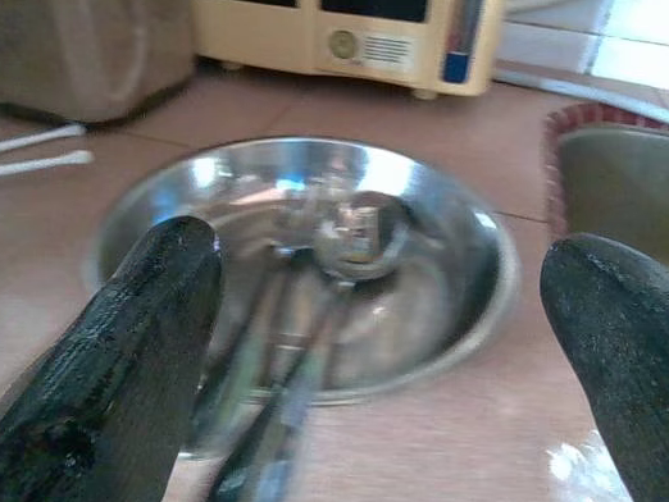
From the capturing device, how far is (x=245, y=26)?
36.1 cm

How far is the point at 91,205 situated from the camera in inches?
10.59

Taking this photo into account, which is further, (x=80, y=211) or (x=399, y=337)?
(x=80, y=211)

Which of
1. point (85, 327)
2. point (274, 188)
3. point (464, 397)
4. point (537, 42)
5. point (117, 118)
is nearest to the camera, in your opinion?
point (85, 327)

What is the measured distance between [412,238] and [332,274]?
1.77 inches

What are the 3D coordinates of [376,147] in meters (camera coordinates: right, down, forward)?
(0.022, -0.054, 0.266)

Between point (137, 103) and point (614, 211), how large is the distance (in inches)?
15.55

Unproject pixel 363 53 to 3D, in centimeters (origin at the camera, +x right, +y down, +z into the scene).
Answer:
(2.0, -13.7, 35.1)

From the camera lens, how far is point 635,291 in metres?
0.074

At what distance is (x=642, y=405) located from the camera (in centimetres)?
7.1

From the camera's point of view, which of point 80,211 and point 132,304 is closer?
point 132,304

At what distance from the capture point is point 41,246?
0.242 m

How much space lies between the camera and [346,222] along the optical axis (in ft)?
0.807

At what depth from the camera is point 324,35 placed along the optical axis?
35.0cm

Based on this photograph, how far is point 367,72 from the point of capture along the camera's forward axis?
359 mm

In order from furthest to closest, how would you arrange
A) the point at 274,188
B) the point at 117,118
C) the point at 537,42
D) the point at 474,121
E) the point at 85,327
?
the point at 537,42 → the point at 474,121 → the point at 117,118 → the point at 274,188 → the point at 85,327

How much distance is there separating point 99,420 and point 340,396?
0.341 feet

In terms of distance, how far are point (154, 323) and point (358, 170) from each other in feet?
0.670

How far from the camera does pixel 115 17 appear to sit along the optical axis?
0.295m

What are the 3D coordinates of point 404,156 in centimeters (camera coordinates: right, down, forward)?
(3.6, -4.8, 26.1)

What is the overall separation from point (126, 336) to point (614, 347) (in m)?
0.070

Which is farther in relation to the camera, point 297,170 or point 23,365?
point 297,170

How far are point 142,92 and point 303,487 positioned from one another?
266mm
